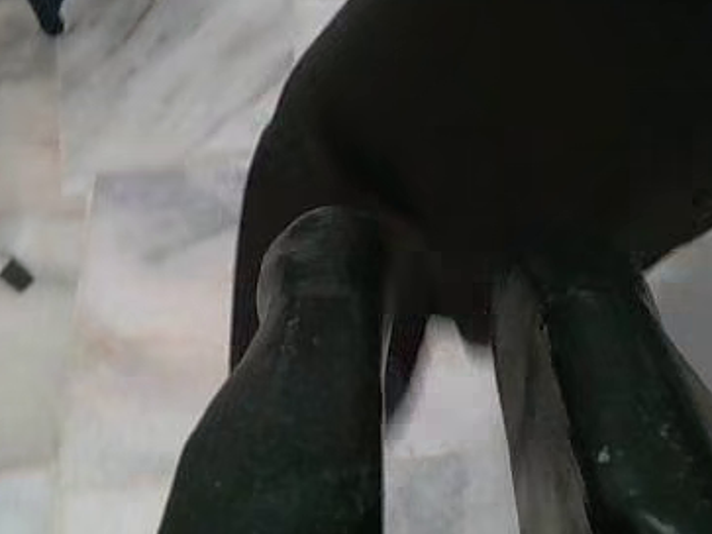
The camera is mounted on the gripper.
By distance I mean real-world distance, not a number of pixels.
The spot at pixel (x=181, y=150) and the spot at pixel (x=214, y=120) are 5 centimetres apart.
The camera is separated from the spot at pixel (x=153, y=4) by 98 centimetres.
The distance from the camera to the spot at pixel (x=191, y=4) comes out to 97 centimetres.
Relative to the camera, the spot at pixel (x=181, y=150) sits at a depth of 89 centimetres.
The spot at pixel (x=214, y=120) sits 90 centimetres from the camera.
